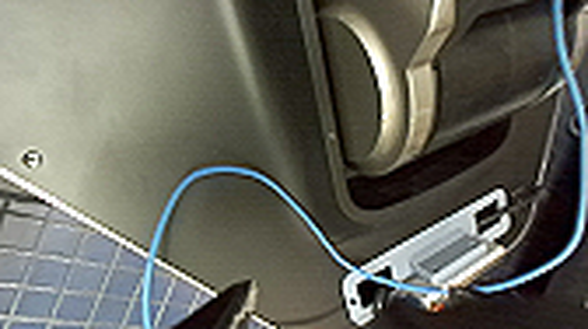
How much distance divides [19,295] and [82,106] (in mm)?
440

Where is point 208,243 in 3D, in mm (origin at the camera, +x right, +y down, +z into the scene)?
(-57, 49, 221)

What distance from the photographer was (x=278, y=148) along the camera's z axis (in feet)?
0.757

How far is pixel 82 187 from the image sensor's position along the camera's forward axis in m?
0.189

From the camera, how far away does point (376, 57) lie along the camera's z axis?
16.6 cm

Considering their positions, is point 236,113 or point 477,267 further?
point 477,267

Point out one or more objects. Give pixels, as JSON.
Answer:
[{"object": "blue cable", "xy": [159, 225]}]

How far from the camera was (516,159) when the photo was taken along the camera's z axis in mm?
344

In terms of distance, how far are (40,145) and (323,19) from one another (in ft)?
0.595

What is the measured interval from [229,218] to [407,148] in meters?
0.128

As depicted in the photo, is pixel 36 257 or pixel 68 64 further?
pixel 36 257

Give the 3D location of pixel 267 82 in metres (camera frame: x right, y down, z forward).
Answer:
(-0.016, -0.064, 0.222)

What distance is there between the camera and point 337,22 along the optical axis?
18.2 centimetres

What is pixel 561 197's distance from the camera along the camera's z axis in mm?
1054

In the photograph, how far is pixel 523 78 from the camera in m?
0.200

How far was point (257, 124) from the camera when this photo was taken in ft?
0.742

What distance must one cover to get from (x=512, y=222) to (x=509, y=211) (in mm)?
23

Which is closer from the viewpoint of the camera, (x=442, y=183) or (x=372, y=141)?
(x=372, y=141)
